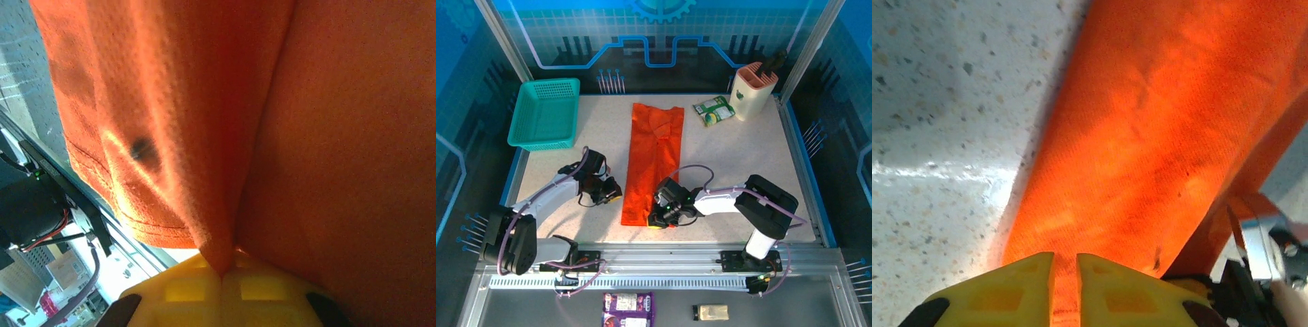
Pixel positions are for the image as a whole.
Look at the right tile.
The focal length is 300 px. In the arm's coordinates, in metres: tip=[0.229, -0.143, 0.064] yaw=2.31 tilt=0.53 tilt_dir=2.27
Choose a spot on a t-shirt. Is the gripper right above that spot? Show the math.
T-shirt: pixel (1146, 128)
Going straight down, the gripper lands at: (1004, 185)
Offset right in the image ≈ 0.071 m
Offset up in the image ≈ 0.017 m
Image right, in the arm's axes = (cos(yaw), sin(yaw)) = (cos(2.31), sin(2.31)) = (-0.674, 0.739)
Image up, in the arm's axes = (-sin(yaw), cos(yaw)) = (-0.739, -0.674)
Move = offset right × image right + offset up × image up = 0.071 × (-0.674, 0.739) + 0.017 × (-0.739, -0.674) = (-0.060, 0.041) m
New position = tip + move = (0.229, -0.143) + (-0.060, 0.041) = (0.169, -0.102) m
Length of the move = √((-0.060)² + 0.041²) = 0.073 m
Lined up (within 0.02 m)? 0.073 ≥ 0.02, so no
